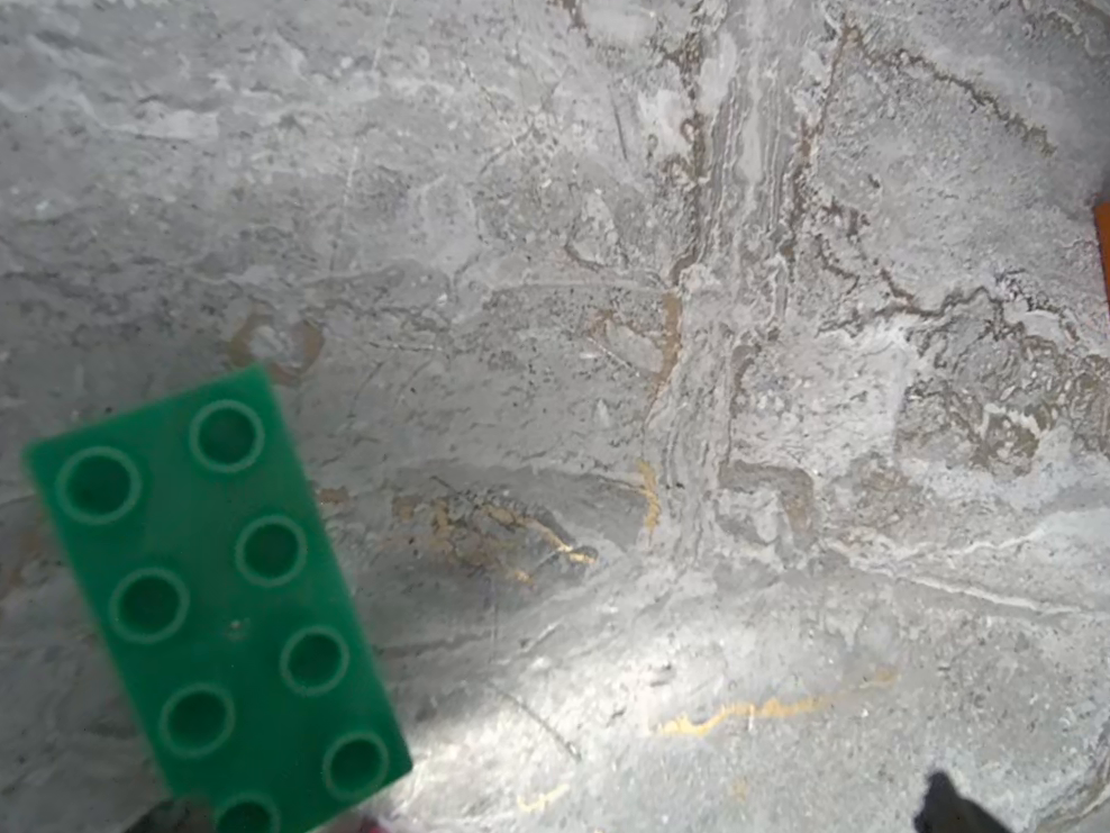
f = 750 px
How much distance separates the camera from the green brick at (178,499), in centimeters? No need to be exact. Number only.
10

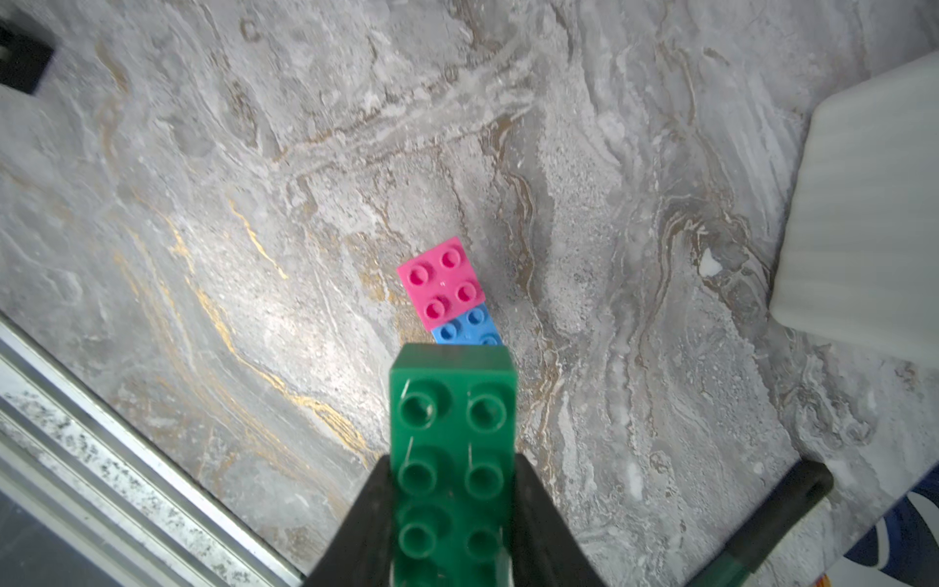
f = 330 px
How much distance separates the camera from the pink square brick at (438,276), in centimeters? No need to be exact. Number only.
15

